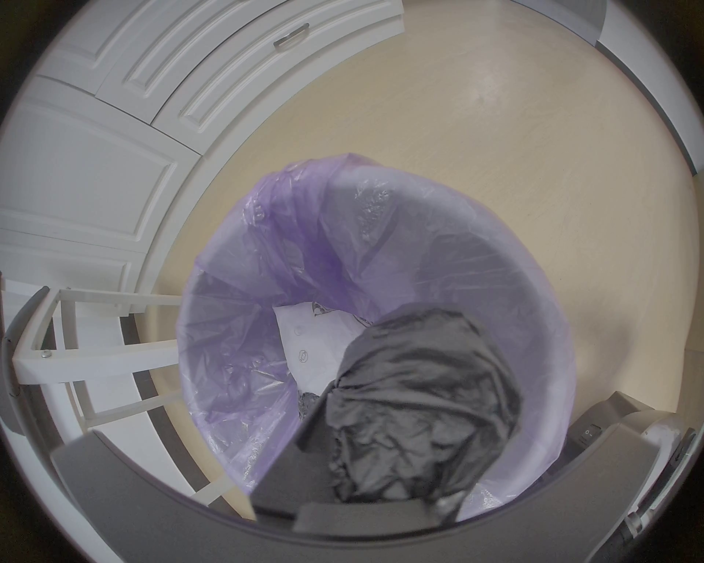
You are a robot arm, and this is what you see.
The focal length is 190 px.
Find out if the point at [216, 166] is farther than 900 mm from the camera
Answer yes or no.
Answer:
no
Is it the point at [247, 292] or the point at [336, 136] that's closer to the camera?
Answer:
point at [247, 292]
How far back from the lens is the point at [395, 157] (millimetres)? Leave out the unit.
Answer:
316
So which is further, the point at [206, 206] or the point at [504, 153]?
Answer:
point at [206, 206]
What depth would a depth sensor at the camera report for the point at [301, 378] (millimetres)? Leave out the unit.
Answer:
116
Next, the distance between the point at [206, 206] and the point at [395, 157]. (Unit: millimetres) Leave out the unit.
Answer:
565
